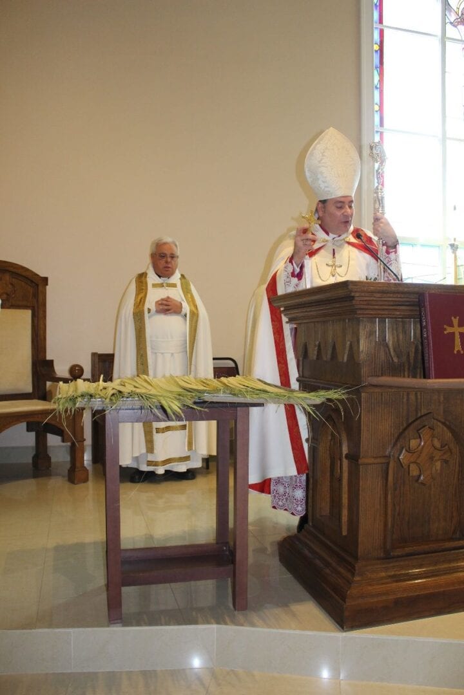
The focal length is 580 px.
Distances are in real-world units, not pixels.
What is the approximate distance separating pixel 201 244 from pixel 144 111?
1296 mm

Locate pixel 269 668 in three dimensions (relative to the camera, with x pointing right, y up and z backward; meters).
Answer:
(0.12, -1.05, -1.88)

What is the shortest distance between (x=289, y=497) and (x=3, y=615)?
1.27 metres

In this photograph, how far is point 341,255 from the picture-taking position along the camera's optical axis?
113 inches

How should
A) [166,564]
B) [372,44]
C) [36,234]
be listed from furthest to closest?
1. [372,44]
2. [36,234]
3. [166,564]

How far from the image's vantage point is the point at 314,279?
9.07 ft

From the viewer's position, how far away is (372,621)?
1.91 meters

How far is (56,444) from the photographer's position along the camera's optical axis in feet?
16.4

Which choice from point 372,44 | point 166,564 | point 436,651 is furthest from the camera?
point 372,44

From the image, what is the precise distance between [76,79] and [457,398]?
449 centimetres

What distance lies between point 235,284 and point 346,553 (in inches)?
147

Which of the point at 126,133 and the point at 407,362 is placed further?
the point at 126,133

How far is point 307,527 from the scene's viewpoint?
2.41 metres

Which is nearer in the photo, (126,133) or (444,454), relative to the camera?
(444,454)

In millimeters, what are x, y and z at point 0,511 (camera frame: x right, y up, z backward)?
(-1386, -981, -3443)

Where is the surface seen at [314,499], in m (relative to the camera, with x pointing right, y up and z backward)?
(0.34, -0.62, -2.35)

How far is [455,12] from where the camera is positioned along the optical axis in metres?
6.45

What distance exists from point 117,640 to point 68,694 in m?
0.22

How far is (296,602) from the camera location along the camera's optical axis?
2.13 m

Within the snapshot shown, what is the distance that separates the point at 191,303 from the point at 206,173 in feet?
5.14

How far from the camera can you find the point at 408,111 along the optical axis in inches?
244

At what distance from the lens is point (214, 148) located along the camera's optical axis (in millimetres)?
5441

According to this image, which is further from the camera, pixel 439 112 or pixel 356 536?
pixel 439 112
